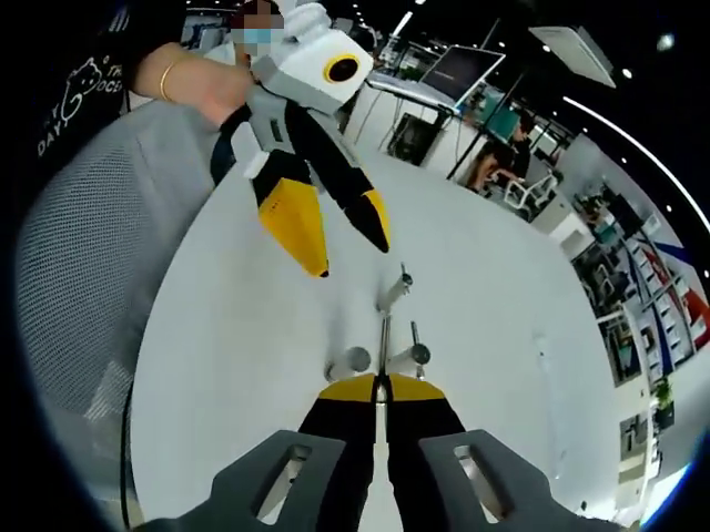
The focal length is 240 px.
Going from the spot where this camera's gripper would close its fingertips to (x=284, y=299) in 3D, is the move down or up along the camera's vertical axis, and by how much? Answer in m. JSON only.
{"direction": "up", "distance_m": 0.031}

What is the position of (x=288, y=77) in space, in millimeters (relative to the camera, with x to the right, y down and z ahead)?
(-51, -121, 103)

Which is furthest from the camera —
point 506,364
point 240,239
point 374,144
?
point 374,144

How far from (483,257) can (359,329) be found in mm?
303

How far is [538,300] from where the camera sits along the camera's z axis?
424mm

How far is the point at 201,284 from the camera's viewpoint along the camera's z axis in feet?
0.65

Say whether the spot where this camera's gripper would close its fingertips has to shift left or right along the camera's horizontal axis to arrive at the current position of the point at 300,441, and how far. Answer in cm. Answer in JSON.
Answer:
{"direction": "left", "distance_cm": 2.4}

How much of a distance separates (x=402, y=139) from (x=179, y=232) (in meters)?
2.49

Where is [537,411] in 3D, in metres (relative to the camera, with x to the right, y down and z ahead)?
(0.269, 0.228, 0.252)

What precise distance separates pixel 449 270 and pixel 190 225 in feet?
1.28

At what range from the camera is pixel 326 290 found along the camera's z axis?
255mm

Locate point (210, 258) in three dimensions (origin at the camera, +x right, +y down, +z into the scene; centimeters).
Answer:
(-18.0, -1.3, 21.9)

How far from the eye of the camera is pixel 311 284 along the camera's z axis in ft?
0.83

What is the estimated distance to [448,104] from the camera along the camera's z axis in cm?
48.4

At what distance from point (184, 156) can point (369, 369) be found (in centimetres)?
36.2

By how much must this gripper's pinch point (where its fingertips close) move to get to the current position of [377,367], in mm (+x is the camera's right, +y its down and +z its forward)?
(4, 37, 99)

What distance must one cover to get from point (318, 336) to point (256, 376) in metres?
0.07

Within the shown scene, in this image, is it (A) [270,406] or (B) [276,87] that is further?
(A) [270,406]

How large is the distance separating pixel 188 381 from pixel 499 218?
2.395ft

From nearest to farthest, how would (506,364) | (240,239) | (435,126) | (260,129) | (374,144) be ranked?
(260,129)
(240,239)
(506,364)
(435,126)
(374,144)

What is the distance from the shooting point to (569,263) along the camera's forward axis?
0.72 metres

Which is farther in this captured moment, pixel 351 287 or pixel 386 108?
pixel 386 108

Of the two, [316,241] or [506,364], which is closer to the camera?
[316,241]

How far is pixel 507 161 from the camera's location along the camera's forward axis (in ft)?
5.64

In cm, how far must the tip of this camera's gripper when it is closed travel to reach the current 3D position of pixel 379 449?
11.6

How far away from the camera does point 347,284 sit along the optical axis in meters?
0.27

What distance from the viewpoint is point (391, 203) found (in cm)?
40.3
